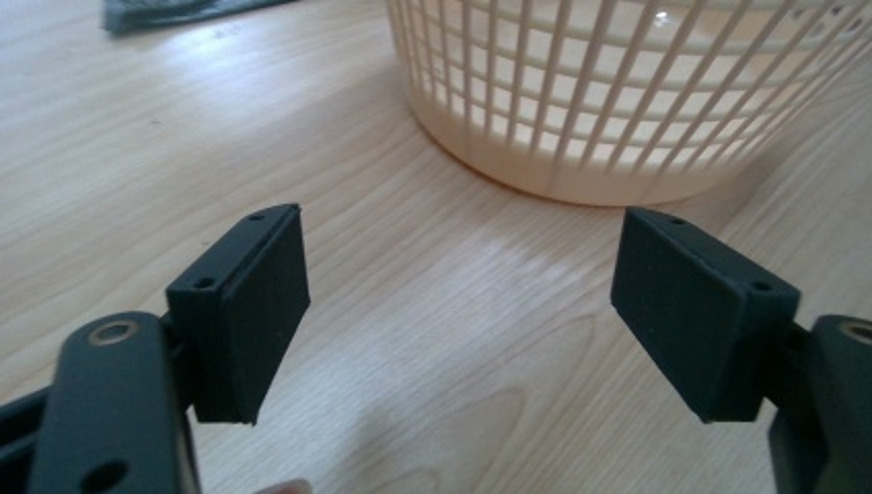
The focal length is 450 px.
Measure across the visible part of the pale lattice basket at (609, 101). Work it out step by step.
Actual size ≈ 14.7 cm
Edge pixels: (412, 102), (807, 102)
Size in pixels = 807 − 412 = 395 px
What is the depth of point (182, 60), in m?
0.250
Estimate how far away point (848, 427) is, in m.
0.053
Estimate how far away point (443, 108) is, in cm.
18.3
